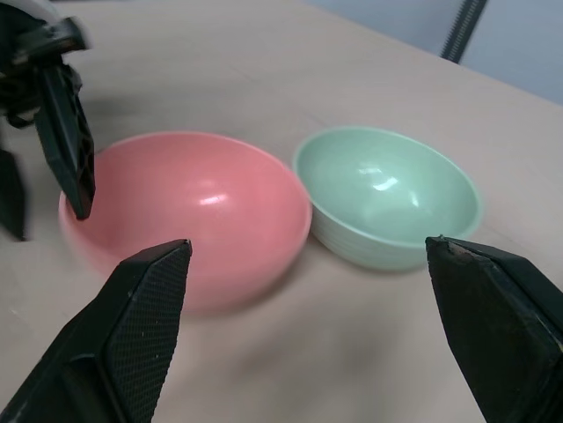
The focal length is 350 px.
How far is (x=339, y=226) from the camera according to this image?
20.2 centimetres

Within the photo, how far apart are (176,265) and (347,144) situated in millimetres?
220

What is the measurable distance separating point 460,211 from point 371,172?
7.7 centimetres

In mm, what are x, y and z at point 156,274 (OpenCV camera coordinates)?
(-27, 14, 77)

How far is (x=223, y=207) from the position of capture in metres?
0.25

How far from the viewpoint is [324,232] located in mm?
221

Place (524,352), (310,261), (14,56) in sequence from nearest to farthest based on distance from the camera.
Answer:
(524,352), (14,56), (310,261)

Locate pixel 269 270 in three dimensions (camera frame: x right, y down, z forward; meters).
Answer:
(-0.004, 0.032, 0.190)

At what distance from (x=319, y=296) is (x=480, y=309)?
154mm

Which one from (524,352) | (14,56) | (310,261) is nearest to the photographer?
(524,352)

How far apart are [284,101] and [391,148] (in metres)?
0.17

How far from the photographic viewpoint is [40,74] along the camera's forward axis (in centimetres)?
16.7

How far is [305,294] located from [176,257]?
146mm

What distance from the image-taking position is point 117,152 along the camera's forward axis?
211 mm

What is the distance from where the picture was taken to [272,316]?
0.21 metres

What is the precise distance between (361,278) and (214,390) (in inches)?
4.66

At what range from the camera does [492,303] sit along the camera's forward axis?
0.07 m

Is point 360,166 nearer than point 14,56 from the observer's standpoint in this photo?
No

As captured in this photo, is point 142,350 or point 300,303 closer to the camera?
point 142,350

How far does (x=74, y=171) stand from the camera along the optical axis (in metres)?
0.15

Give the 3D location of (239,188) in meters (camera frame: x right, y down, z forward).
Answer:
(-0.027, -0.017, 0.255)

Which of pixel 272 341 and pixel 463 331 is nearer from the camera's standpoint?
pixel 463 331

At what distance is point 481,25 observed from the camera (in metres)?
0.77
